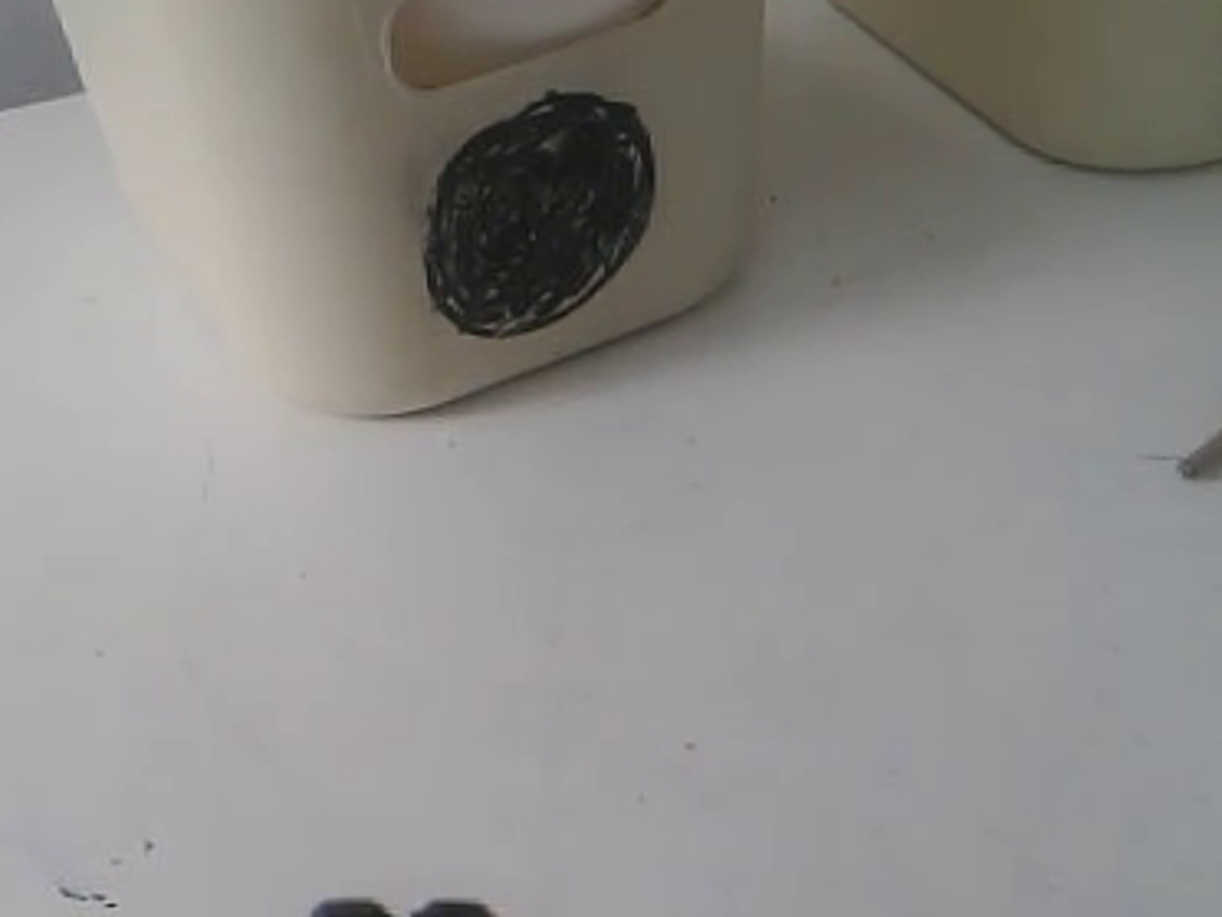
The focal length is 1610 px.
1. Would a ruler show the black scribbled circle located at (540, 208) as wider than 10cm?
No
